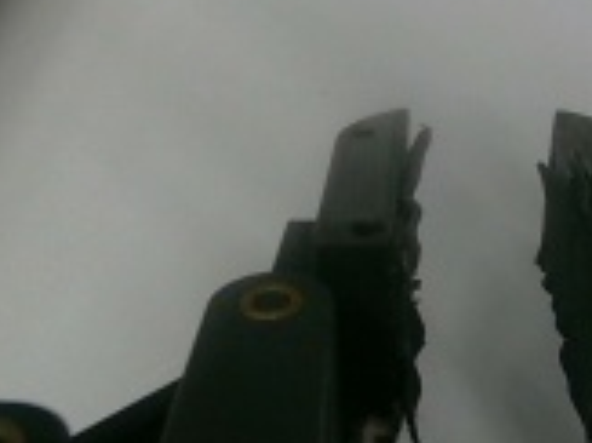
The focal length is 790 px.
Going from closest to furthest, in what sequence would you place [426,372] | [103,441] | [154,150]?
[103,441]
[426,372]
[154,150]

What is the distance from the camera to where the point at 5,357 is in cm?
13.9

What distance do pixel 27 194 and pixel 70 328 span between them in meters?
0.027

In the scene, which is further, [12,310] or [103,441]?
[12,310]

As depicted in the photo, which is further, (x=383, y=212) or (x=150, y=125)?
(x=150, y=125)

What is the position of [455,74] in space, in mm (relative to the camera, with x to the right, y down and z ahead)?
(32, -29, 152)

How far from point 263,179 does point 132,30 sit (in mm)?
44

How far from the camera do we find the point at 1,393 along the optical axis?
137 millimetres

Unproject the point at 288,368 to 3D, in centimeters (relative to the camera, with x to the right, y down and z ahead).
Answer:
(0.0, 1.2, 6.7)

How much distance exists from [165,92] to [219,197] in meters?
0.025

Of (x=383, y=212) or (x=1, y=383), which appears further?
(x=1, y=383)

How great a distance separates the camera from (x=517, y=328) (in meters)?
0.132

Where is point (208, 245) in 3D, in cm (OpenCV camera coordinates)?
(-1.5, 0.4, 14.3)

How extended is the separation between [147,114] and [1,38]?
36 mm

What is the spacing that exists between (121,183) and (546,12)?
3.57 inches

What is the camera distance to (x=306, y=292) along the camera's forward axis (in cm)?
7.6

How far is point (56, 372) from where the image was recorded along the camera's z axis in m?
0.137

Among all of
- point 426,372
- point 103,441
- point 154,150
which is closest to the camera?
point 103,441

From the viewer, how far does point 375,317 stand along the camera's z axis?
0.262ft

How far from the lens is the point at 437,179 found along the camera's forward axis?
144mm

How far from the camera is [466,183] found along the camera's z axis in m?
0.143

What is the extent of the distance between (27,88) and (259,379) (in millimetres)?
112

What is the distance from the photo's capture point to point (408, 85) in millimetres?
152
